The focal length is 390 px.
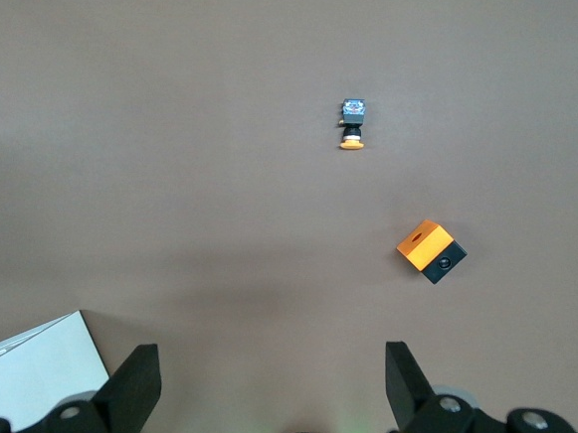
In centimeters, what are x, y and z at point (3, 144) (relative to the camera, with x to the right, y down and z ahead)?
(-50.7, -12.8, 68.7)

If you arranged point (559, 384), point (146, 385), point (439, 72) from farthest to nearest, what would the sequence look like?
point (559, 384) > point (439, 72) > point (146, 385)

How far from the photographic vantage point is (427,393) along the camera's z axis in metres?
0.115

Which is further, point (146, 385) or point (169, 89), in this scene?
point (169, 89)

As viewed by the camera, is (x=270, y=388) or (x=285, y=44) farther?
(x=270, y=388)

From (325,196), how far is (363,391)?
0.365 metres

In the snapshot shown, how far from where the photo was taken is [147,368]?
0.141 m

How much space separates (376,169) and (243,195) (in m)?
0.234

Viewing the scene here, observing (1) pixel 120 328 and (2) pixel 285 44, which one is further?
(1) pixel 120 328

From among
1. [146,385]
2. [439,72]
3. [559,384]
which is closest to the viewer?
[146,385]

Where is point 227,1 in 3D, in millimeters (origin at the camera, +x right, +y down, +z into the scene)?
(-103, -360, 634)

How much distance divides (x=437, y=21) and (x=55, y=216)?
2.433ft

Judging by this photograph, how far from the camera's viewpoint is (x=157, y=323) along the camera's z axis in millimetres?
708

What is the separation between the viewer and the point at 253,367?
0.709 meters

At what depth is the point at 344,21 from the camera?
24.67 inches

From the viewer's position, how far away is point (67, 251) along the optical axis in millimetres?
703

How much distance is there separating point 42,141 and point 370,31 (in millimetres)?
600

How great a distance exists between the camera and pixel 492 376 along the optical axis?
0.683 metres

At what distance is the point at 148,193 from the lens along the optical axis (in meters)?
0.682

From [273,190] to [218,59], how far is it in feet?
0.789

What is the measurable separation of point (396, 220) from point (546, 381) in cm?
40.1

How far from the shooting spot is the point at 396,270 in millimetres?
671

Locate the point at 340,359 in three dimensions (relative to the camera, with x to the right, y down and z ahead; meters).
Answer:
(0.094, 0.258, 0.697)
